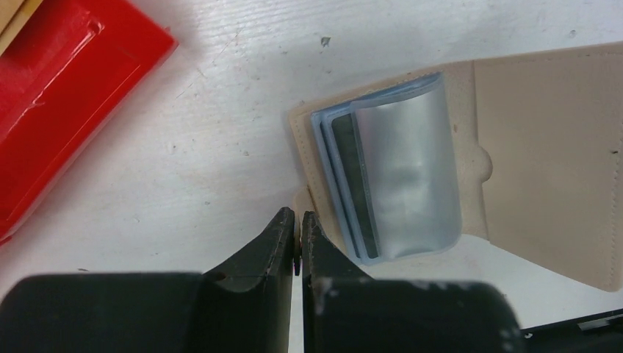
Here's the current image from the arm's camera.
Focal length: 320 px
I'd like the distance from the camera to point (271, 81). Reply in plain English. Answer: Point (271, 81) has a depth from the camera of 15.9 centimetres.
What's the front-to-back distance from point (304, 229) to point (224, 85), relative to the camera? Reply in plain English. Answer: The depth gap between point (304, 229) and the farther point (224, 85) is 4.0 centimetres.
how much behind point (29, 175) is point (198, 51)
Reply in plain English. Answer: The depth of point (198, 51) minus the depth of point (29, 175) comes out to 2.4 centimetres.
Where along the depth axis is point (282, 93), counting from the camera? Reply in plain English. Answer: By my estimate, point (282, 93) is 16.1 centimetres from the camera.
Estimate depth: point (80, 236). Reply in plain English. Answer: In camera coordinates, point (80, 236) has a depth of 17.7 centimetres.
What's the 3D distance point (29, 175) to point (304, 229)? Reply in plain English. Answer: The vector from point (29, 175) to point (304, 229) has a length of 11.3 centimetres.
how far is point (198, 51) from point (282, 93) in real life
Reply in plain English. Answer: A straight line from point (282, 93) to point (198, 51) would be 4.4 centimetres long.
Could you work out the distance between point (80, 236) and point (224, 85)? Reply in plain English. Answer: Straight-line distance, point (80, 236) to point (224, 85): 11.8 centimetres.
